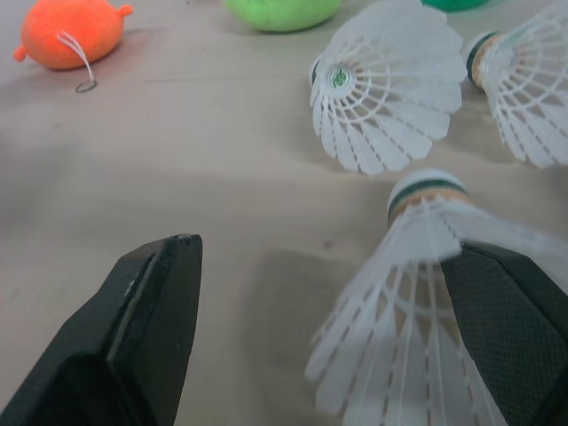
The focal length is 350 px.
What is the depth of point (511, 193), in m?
0.129
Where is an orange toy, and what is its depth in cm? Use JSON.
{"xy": [64, 30], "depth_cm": 28.7}
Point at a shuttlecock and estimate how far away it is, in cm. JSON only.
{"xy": [389, 73], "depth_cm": 16.3}
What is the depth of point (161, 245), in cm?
7.8
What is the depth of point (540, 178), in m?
0.131
